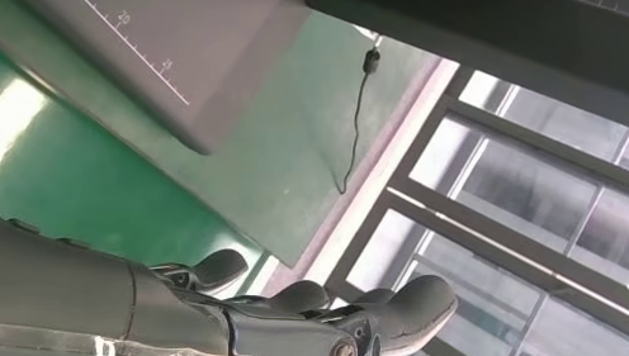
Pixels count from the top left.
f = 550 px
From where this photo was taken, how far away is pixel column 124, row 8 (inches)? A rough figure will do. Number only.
12
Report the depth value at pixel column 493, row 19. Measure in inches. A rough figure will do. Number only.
14
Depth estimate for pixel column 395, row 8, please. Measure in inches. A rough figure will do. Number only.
15
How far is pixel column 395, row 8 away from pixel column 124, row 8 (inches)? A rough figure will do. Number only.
7
